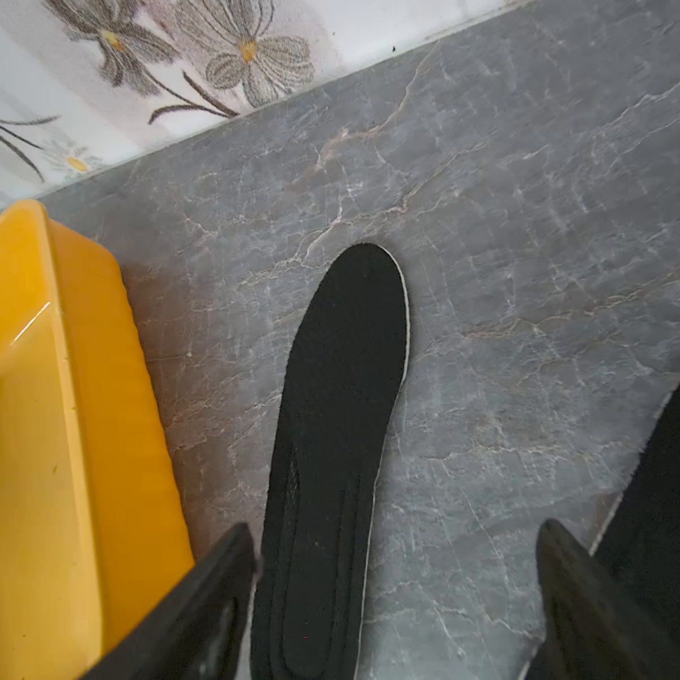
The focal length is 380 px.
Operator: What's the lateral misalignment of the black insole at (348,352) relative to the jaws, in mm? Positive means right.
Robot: -25
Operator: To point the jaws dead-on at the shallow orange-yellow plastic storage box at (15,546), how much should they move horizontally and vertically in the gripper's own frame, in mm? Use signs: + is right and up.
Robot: [-303, -197]
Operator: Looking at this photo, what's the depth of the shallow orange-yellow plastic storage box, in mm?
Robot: 309
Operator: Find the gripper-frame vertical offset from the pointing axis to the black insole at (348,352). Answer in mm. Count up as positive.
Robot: -25
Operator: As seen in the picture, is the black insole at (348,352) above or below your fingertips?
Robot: above
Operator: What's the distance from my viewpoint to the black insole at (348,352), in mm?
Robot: 227
